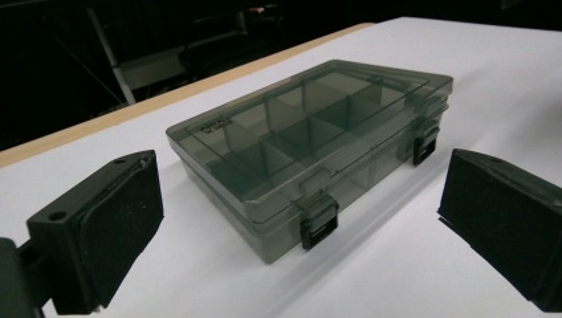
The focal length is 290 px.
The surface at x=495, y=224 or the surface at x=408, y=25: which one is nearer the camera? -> The surface at x=495, y=224
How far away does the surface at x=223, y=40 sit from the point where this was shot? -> About 140.3 cm
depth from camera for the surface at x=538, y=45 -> About 41.5 cm
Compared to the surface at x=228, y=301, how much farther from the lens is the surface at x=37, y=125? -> About 127.2 cm
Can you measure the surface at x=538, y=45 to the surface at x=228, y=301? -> About 53.8 cm
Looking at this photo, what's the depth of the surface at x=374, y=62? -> About 42.4 cm
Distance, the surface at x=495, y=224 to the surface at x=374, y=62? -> About 40.7 cm
